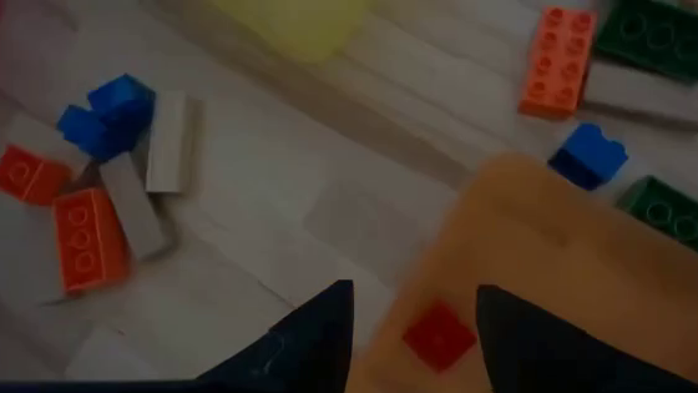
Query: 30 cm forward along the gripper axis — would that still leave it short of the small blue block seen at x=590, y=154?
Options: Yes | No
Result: No
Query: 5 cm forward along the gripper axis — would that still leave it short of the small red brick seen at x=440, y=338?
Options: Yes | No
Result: Yes
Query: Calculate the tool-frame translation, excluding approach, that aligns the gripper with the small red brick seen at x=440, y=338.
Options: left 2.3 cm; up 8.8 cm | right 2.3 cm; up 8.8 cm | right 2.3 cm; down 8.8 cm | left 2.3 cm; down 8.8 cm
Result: right 2.3 cm; down 8.8 cm
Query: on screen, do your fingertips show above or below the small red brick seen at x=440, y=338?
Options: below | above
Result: above
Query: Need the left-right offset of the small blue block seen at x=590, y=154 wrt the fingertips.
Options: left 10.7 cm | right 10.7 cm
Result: right 10.7 cm
